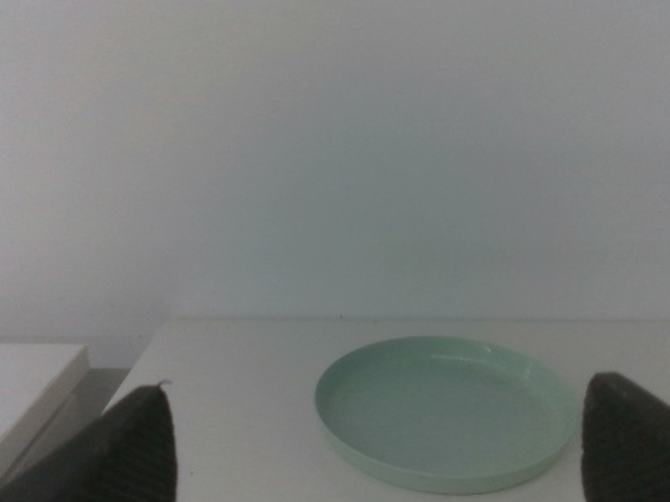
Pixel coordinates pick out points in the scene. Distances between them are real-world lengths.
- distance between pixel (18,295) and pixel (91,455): 64.6 cm
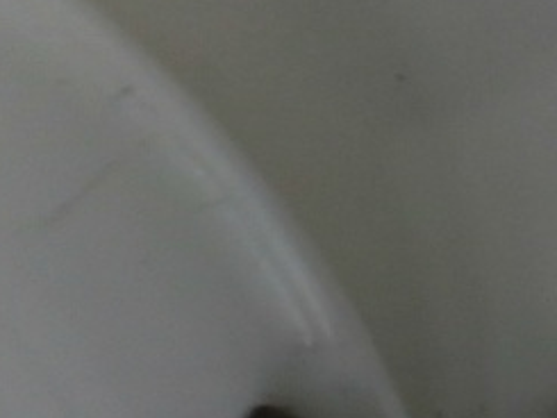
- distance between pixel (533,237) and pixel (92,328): 5.1 cm
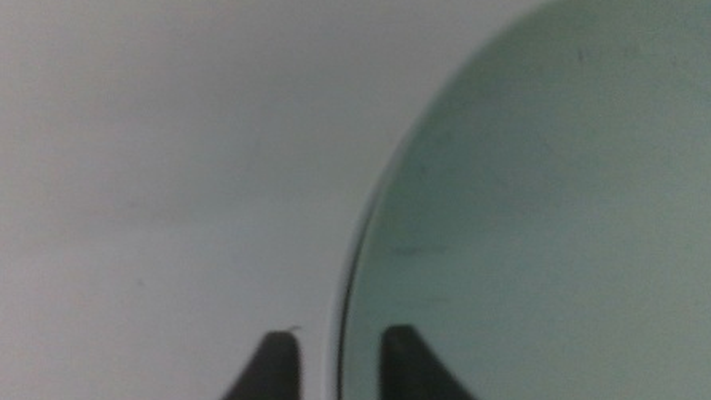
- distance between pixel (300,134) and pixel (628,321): 9.5 cm
